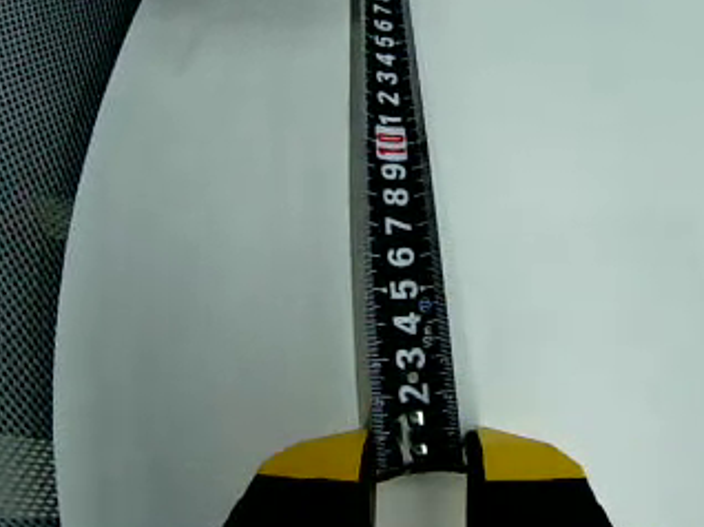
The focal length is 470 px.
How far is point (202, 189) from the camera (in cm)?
15.9
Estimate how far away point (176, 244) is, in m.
0.15
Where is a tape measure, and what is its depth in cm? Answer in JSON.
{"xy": [412, 417], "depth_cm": 10.7}
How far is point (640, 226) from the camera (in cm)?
15.5
